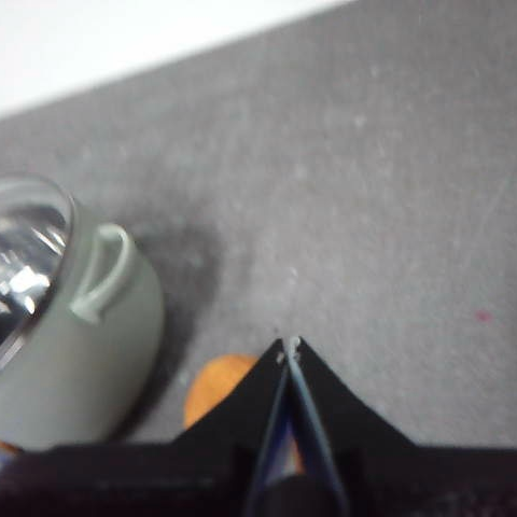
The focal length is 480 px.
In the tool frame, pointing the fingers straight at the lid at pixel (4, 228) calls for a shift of 245 mm to the left and 57 mm down.
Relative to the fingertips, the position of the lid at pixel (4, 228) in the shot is higher.
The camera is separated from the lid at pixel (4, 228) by 421 mm.
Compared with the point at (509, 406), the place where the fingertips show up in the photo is higher.
